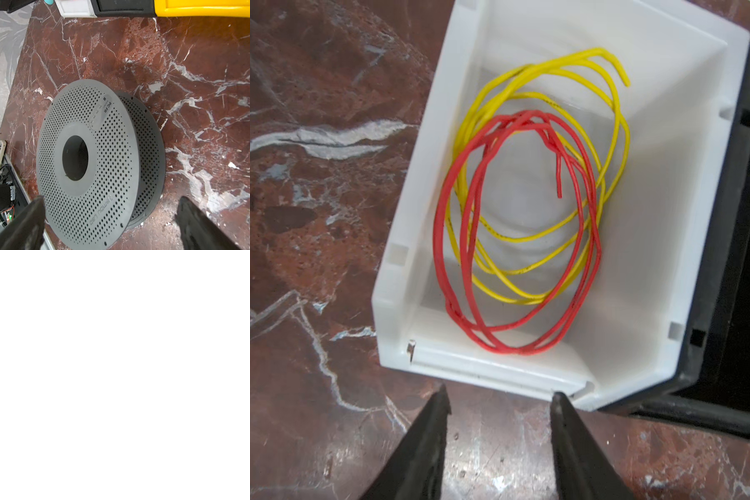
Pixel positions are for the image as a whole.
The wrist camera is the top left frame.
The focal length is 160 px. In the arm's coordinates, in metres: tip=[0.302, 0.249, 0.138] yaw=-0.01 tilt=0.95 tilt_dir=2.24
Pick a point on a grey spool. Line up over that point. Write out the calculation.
Grey spool: pixel (99, 164)
Spot straight below the gripper: (180, 175)
Offset right in the image: about -0.067 m
Offset up in the image: about 0.013 m
Image right, in the arm's axes = (cos(yaw), sin(yaw)) = (cos(-0.01), sin(-0.01)) = (1.000, -0.010)
Image up, in the arm's axes = (-sin(yaw), cos(yaw)) = (0.010, 1.000)
Move = offset right * image right + offset up * image up = -0.067 * (1.000, -0.010) + 0.013 * (0.010, 1.000) = (-0.067, 0.014) m
Goal = tip + move = (0.302, 0.249) + (-0.067, 0.014) = (0.235, 0.263) m
Distance to move = sqrt((-0.067)^2 + 0.014^2) = 0.068 m
Already lined up (within 0.02 m)? 0.068 >= 0.02, so no
